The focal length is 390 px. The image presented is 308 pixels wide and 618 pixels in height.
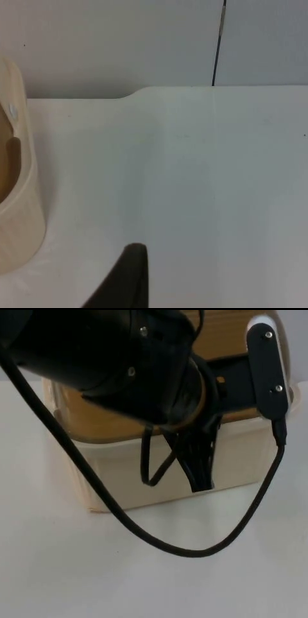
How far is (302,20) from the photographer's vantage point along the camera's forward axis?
56.6 centimetres

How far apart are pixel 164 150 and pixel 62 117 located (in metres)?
0.172

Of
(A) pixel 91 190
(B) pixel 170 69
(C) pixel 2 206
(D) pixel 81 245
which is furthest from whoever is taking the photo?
(B) pixel 170 69

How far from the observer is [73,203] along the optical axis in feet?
1.683

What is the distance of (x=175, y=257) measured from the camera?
0.462 m

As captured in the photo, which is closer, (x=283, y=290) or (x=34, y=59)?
(x=283, y=290)

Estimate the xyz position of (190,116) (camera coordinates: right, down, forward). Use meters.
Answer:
(0.057, -0.059, 0.613)

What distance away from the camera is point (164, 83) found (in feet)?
2.150

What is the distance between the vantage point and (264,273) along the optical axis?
1.470ft

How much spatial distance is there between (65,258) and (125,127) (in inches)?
8.75

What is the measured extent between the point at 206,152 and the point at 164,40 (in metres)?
0.181

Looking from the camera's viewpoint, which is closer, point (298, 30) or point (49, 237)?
point (49, 237)

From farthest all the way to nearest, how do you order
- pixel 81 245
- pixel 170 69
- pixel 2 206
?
pixel 170 69, pixel 81 245, pixel 2 206

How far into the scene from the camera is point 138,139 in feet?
1.914

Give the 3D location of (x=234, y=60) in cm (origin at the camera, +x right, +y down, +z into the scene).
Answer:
(12.6, -14.7, 61.9)

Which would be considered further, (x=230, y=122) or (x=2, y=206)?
(x=230, y=122)

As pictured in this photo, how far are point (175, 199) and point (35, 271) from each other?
0.190 metres

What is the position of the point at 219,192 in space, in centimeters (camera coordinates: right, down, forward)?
(8.7, 5.2, 52.0)

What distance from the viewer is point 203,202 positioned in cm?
51.1

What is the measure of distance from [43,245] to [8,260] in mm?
53

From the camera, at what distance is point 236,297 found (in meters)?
0.431

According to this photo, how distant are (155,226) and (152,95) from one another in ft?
0.801

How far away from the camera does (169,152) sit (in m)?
0.566
